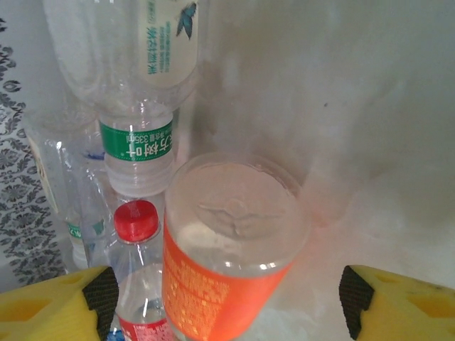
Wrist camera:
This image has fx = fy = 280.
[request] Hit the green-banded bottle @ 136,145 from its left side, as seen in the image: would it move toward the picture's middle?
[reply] Yes.
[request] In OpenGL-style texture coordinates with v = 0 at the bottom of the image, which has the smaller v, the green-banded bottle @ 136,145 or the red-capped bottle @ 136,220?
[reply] The red-capped bottle.
